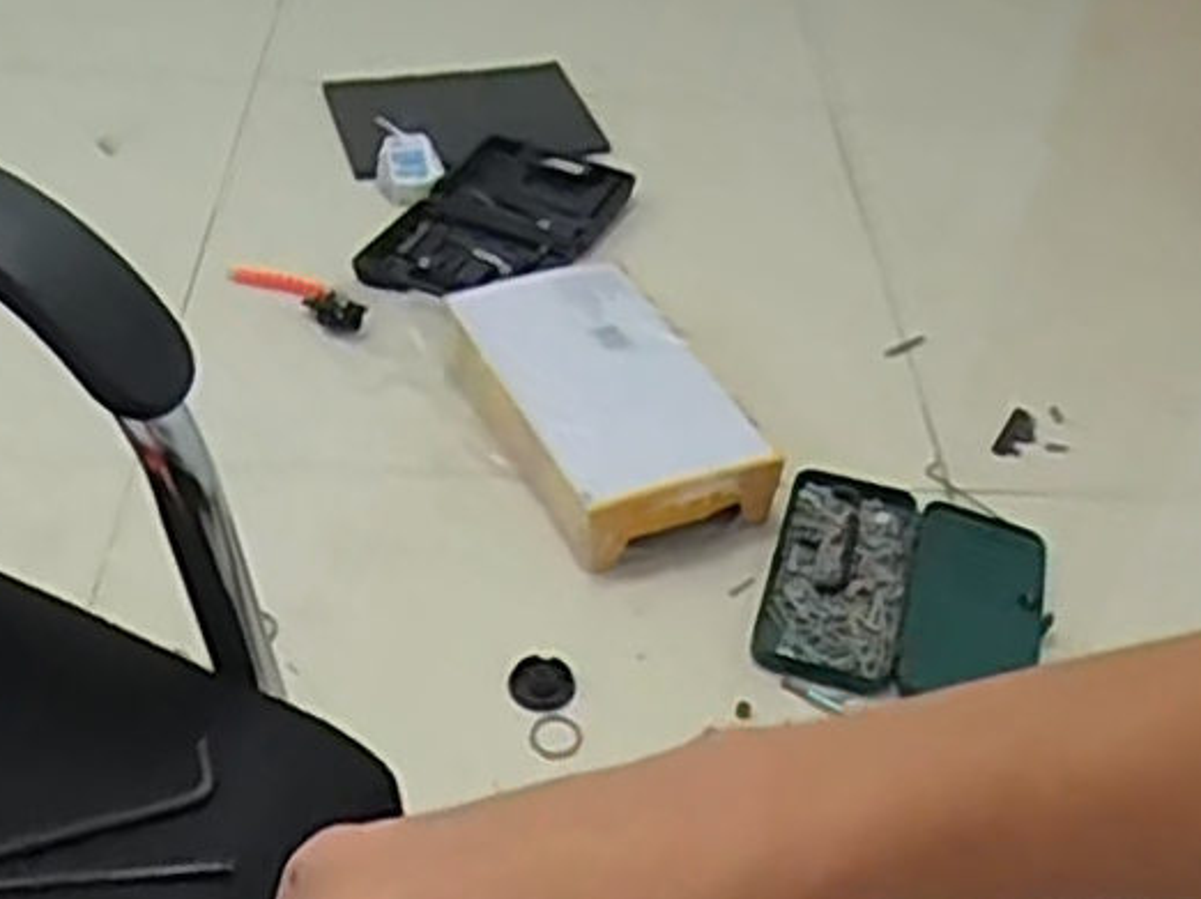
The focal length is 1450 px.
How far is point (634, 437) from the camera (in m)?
1.359
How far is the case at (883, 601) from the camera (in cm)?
133.0
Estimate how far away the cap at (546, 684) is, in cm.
122.2
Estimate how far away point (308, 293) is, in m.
1.559
